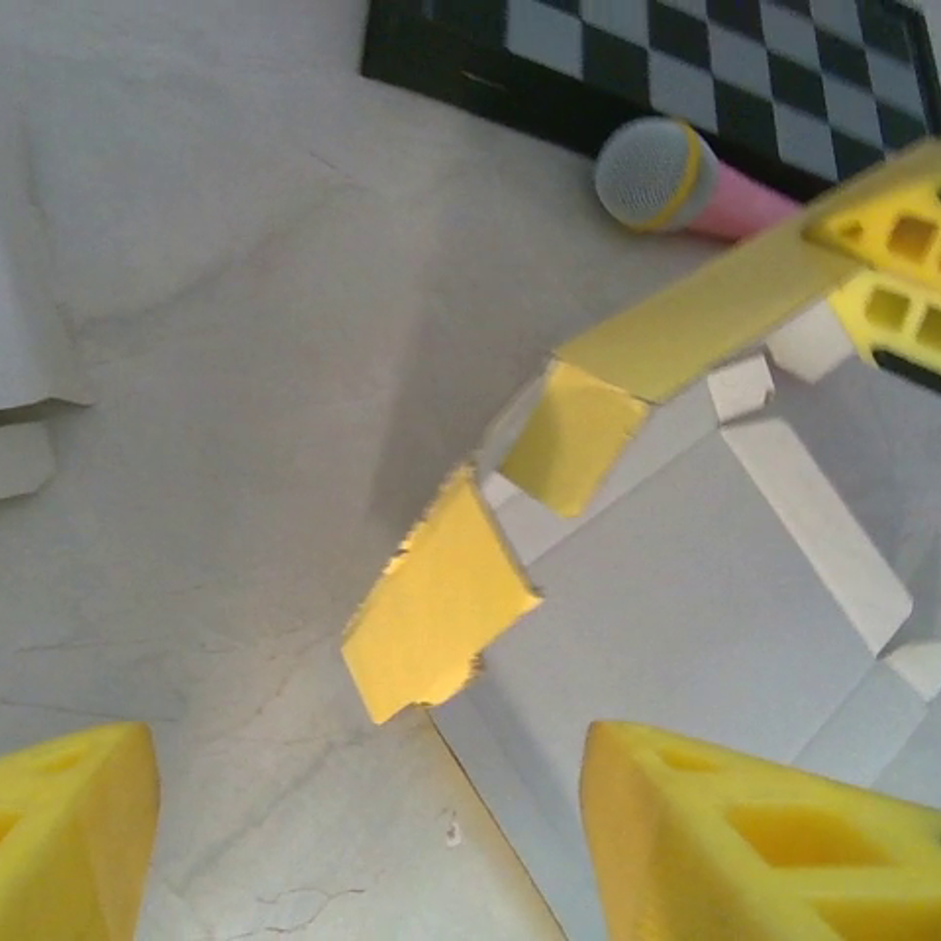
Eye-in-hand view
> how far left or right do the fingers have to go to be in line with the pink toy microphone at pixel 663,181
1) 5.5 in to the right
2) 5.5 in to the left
1
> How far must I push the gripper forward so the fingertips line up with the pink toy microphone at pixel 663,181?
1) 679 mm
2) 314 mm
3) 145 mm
2
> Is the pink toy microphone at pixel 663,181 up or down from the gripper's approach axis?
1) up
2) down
1
